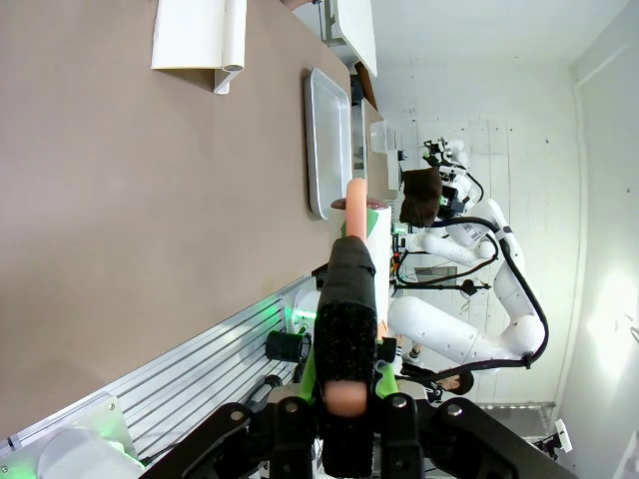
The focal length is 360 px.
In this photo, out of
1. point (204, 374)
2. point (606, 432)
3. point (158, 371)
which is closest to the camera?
point (158, 371)

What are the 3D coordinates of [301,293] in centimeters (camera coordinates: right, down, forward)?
(-5.7, 14.9, 109.2)

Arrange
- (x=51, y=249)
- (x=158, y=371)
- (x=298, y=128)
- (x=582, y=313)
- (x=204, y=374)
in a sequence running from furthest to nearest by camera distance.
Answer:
(x=582, y=313), (x=298, y=128), (x=204, y=374), (x=158, y=371), (x=51, y=249)

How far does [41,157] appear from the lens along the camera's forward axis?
242 millimetres

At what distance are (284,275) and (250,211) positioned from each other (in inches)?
6.90

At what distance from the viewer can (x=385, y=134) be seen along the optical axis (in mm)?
2383

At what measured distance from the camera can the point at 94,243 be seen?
30.4 centimetres

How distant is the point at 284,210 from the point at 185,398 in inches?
16.26

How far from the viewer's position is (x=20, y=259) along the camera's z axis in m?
0.227

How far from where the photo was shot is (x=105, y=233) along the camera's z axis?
0.318m

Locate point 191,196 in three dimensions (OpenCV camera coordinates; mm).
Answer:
(-166, -63, 445)

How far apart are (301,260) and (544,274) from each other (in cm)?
346.3

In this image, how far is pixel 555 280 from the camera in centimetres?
322.9

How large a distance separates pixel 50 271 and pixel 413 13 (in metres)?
3.049

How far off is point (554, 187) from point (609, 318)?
55.44 inches

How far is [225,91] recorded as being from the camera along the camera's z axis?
0.484 m

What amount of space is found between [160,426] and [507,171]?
3606mm

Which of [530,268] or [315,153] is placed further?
[530,268]

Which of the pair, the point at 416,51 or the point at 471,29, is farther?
the point at 416,51

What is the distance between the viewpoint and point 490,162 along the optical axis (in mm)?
3276

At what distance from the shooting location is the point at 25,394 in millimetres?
217

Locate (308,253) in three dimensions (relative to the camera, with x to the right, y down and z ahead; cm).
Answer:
(-2.7, 2.0, 81.8)

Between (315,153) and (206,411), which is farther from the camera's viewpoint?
(315,153)
